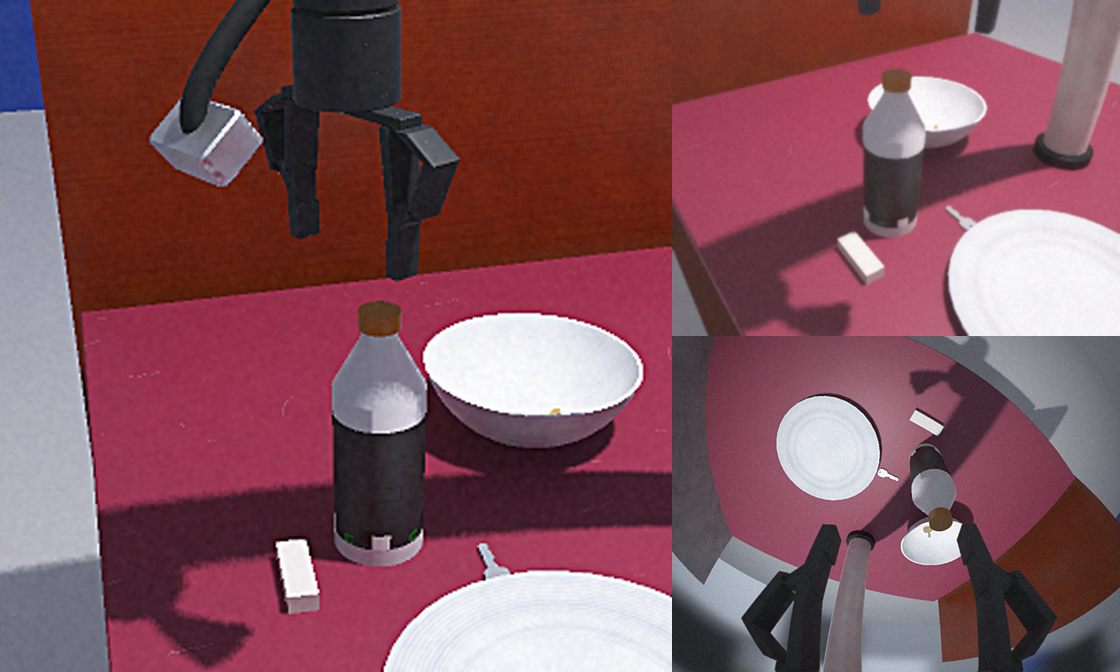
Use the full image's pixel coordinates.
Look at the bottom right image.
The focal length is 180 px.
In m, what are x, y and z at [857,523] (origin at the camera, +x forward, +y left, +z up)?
(0.492, 0.111, -0.055)

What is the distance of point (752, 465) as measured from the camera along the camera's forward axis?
374mm

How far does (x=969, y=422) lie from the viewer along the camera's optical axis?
0.31 metres

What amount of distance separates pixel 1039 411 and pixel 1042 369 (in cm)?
34.8

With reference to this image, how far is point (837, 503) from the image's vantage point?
0.45 m

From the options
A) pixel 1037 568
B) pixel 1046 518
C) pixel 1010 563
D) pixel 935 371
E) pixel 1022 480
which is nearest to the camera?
pixel 935 371

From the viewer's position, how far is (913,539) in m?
0.50

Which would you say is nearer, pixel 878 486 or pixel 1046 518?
pixel 878 486

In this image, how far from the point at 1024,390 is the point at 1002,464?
3.508 ft

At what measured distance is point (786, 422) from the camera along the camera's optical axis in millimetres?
299

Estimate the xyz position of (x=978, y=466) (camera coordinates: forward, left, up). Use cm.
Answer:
(36.8, -19.1, 8.4)

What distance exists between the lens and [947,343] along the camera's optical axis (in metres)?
0.71

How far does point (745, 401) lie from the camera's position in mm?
262

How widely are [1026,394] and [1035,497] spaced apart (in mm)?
1011

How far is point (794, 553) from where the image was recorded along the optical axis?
0.62 metres

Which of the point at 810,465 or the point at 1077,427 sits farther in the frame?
the point at 1077,427

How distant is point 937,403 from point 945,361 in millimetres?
85
